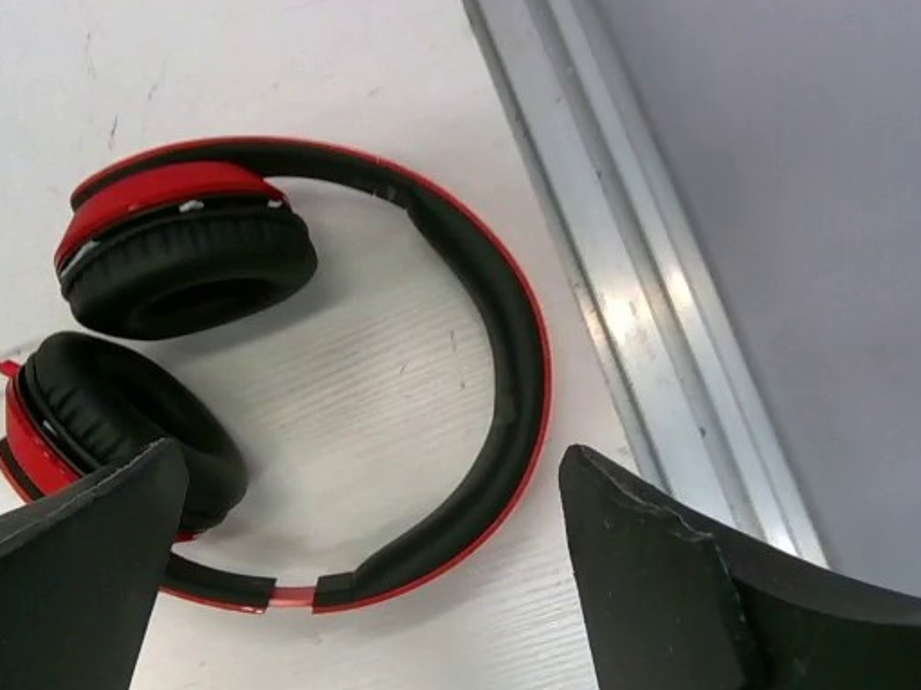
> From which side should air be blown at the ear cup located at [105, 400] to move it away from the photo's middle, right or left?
Right.
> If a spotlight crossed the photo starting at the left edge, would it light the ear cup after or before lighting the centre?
Before.
